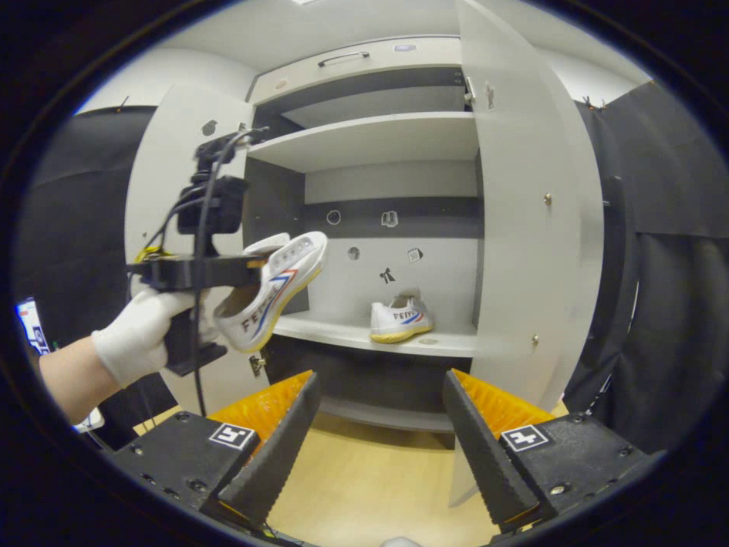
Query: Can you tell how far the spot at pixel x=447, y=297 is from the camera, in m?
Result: 0.621 meters
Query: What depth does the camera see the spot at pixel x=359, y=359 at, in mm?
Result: 686 millimeters
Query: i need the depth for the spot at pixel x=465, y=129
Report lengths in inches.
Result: 14.1 inches
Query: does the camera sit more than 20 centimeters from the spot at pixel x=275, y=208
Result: Yes
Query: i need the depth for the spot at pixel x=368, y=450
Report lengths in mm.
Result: 447 millimeters
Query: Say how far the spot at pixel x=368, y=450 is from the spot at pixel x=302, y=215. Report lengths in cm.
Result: 73.8 centimeters
